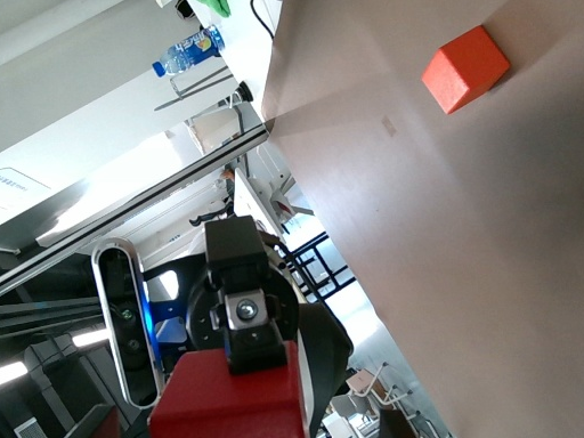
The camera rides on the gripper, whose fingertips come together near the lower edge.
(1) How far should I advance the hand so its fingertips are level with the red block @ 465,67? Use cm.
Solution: 25.4
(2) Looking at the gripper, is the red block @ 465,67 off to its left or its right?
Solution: right
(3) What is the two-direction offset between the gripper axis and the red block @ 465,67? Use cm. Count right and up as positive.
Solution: (17.8, 20.2)
